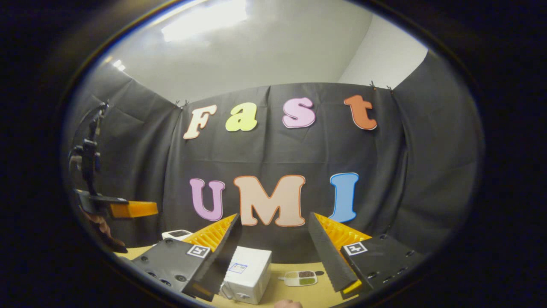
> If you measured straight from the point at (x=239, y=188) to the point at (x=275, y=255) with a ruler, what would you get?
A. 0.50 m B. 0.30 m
A
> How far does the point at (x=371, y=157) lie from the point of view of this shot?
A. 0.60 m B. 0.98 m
A
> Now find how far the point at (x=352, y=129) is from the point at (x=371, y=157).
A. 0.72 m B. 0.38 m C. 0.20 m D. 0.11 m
C
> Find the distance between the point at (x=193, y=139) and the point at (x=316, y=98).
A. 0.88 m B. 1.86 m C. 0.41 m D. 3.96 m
A
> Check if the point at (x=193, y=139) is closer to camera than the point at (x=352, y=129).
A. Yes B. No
B
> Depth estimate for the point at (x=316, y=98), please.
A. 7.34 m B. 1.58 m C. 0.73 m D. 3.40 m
C
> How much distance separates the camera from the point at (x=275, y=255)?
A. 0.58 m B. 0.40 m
A
